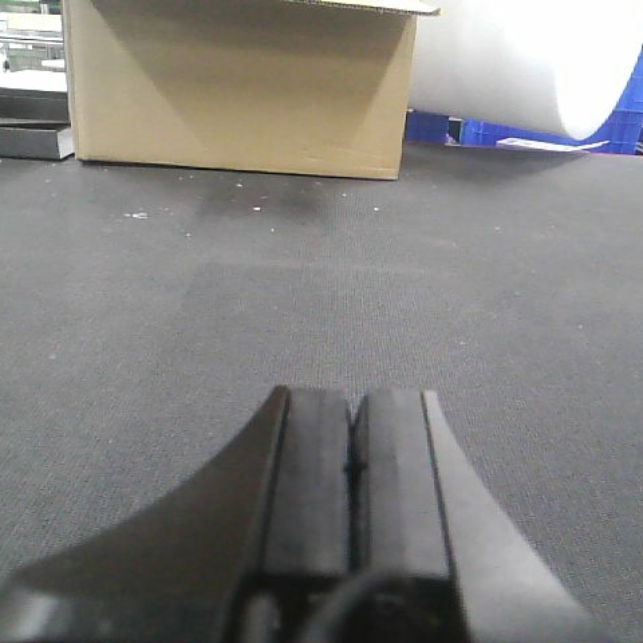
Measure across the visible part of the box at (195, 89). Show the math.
Actual span ~ 43.6 cm
Endpoints: (70, 89), (407, 89)
Span in pixels = 407 - 70 = 337 px
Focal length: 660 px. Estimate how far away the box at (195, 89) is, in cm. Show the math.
Distance from the camera = focal length * actual span / span in pixels = 660 * 43.6 / 337 = 85.4 cm
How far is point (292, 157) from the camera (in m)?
0.91
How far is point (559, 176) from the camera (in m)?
1.05
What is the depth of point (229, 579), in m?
0.06
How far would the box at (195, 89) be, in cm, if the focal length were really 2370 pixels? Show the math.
Distance from the camera = focal length * actual span / span in pixels = 2370 * 43.6 / 337 = 306.6 cm
